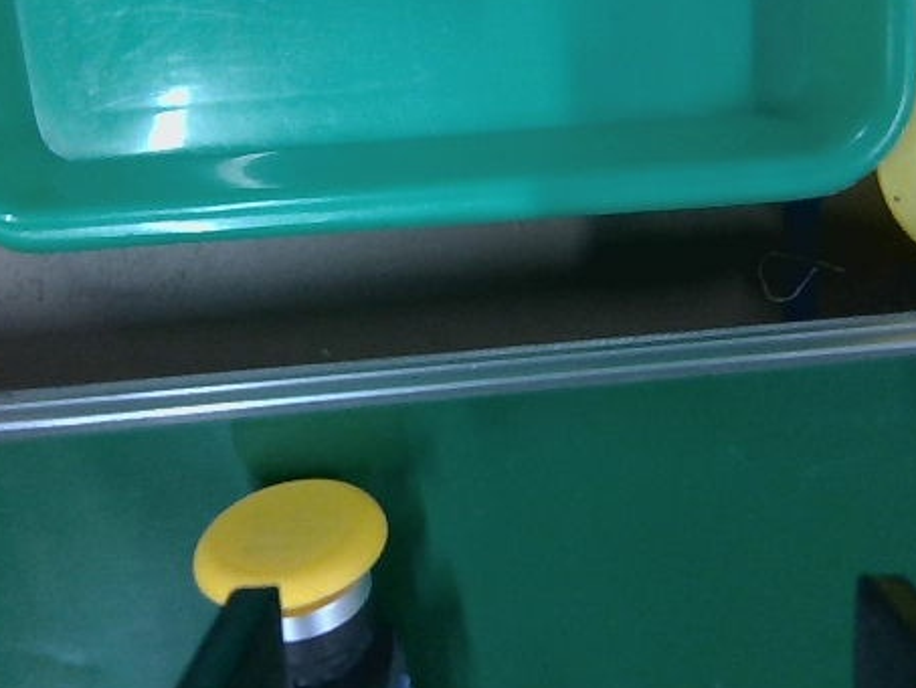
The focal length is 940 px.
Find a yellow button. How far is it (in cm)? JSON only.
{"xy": [302, 537], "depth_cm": 19.2}
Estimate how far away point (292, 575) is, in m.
0.183
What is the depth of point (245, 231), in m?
0.239
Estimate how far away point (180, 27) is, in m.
0.253
